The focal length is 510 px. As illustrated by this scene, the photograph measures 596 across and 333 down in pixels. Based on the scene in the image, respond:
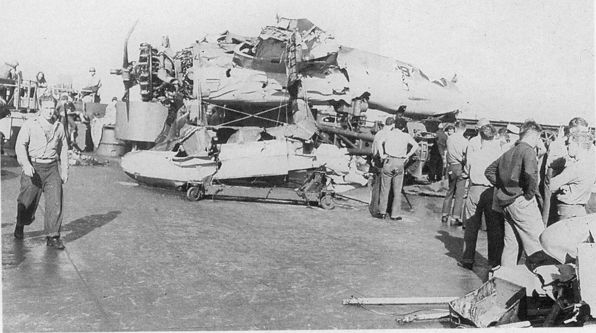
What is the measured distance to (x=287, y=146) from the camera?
382 inches

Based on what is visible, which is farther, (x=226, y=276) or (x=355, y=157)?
(x=355, y=157)

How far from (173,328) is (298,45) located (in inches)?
303

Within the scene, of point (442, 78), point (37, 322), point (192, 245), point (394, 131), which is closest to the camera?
point (37, 322)

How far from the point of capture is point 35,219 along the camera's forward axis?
712cm

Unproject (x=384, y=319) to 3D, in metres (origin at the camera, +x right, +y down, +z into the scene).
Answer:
(0.75, 1.34, 4.41)

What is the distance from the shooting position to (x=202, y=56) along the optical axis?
10.7 metres

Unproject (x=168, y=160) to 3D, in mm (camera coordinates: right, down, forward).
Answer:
(-2580, -128, 10078)

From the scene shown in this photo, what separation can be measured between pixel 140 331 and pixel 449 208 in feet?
19.3

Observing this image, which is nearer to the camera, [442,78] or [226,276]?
[226,276]

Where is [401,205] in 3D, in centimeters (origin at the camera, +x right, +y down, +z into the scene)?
(203, 77, 996)

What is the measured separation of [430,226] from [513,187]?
3179 millimetres

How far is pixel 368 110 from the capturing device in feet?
50.5

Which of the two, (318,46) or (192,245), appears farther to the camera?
(318,46)

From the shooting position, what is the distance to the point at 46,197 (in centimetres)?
592

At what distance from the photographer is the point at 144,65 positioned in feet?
41.4

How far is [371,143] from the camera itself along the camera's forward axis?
12.0 meters

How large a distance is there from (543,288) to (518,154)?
1.35m

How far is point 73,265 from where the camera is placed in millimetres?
5328

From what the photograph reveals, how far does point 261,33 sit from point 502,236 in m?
6.76

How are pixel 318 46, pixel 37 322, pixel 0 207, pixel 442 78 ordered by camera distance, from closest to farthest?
pixel 37 322, pixel 0 207, pixel 318 46, pixel 442 78

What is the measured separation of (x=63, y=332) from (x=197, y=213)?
14.1 ft

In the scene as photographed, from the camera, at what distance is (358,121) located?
39.5ft
